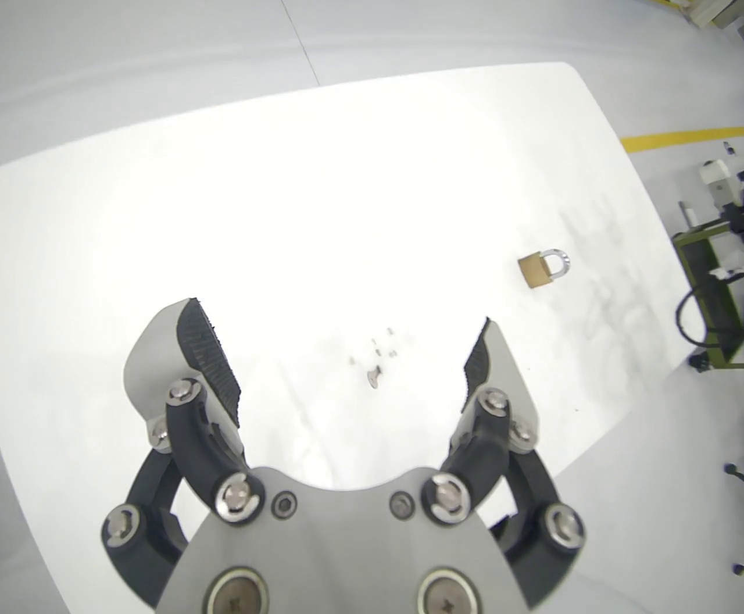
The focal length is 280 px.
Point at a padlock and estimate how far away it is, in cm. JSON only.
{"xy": [540, 267], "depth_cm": 35.4}
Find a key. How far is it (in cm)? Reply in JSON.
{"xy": [374, 378], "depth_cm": 30.9}
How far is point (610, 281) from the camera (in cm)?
41.8
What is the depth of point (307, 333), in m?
0.300
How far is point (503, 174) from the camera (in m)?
0.404
